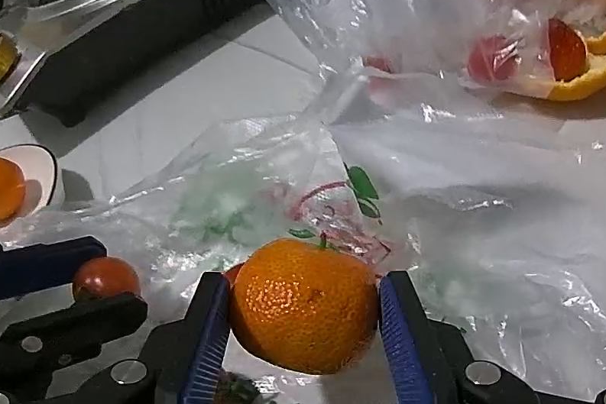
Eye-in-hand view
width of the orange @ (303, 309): 3.8 centimeters.
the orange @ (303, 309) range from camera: 11.1 centimeters.
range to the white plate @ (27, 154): 29.4 centimeters.
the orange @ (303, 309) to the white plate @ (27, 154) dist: 27.2 centimeters.
